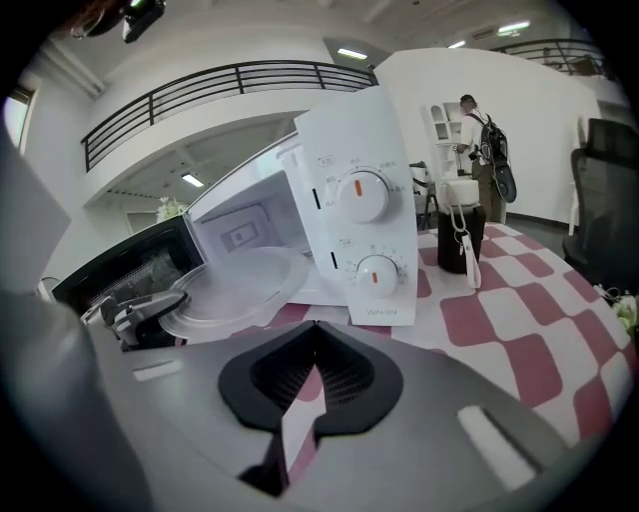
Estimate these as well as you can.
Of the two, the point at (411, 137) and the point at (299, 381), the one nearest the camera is the point at (299, 381).
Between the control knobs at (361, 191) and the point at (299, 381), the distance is 0.140 metres.
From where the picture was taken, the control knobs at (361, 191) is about 0.099 metres away.
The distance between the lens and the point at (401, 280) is 0.137 metres.
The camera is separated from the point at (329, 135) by 0.101 metres.
